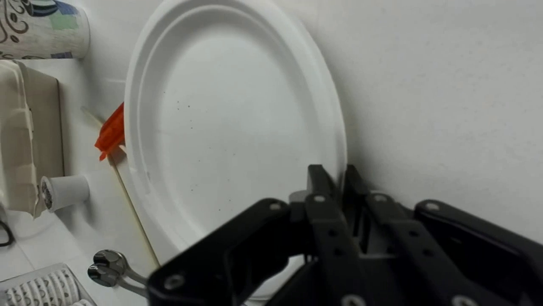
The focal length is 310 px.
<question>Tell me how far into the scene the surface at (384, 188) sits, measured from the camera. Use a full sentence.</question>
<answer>The surface at (384, 188) is at a depth of 16.7 centimetres.</answer>
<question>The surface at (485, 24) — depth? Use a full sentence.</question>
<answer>The z-distance from the camera to the surface at (485, 24) is 13.1 centimetres.</answer>
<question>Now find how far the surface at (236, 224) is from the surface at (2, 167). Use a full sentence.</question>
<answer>Measured in 3D, the distance from the surface at (2, 167) to the surface at (236, 224) is 48.5 centimetres.</answer>
